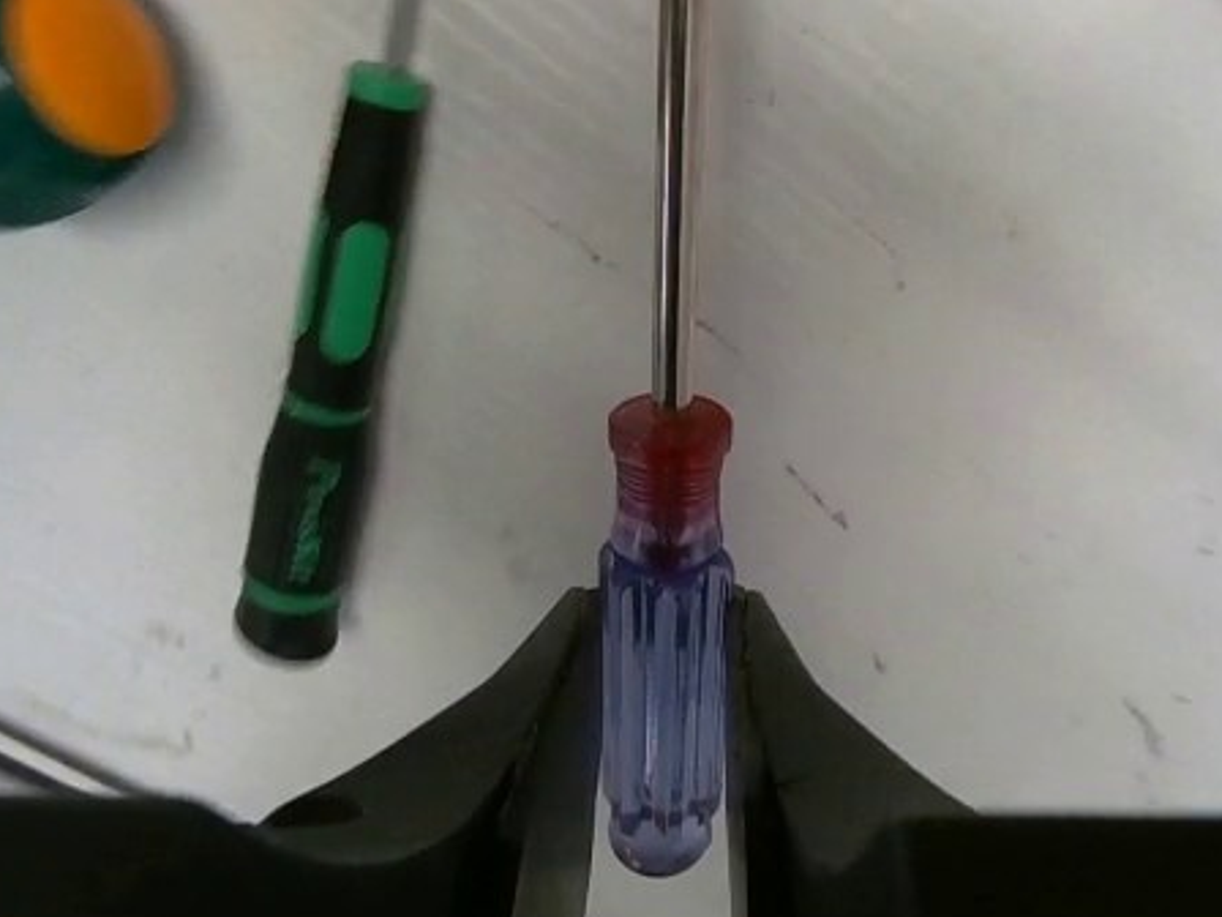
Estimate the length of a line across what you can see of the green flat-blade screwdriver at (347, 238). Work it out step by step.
Real span ≈ 1.2 cm
Edges: (311, 232), (400, 247)
Span in pixels = √((400 − 311)² + (247 − 232)²) = 90 px
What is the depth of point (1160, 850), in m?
0.03
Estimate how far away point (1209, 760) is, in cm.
20.2
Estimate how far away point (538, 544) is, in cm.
18.5
